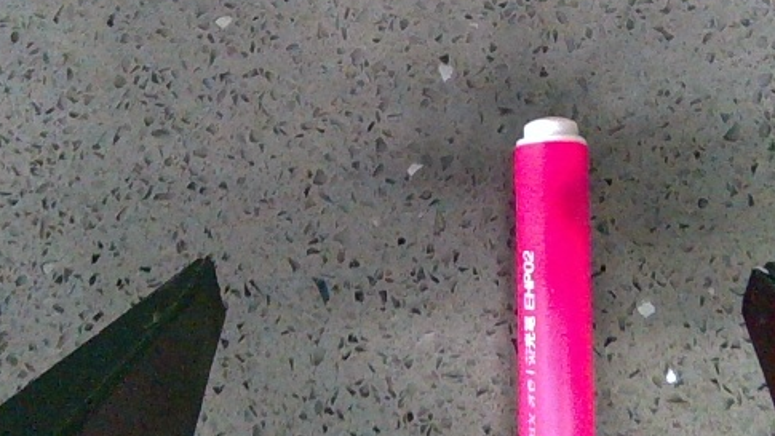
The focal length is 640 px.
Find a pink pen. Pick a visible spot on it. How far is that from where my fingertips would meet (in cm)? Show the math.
Where the fingertips would meet: at (470, 280), depth ~ 10.0 cm
Pink pen: at (553, 321), depth ~ 12.3 cm
Ahead = object depth - fingertip depth = 12.3 - 10.0 = 2.3 cm
Right of the fingertips ~ 1.8 cm
Down from the fingertips ~ 1.3 cm
Distance = sqrt(ahead**2 + right**2 + down**2) = sqrt(2.3**2 + 1.8**2 + 1.3**2) = 3.2 cm
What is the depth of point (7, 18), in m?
0.149
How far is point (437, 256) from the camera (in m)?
0.137
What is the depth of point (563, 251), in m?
0.125
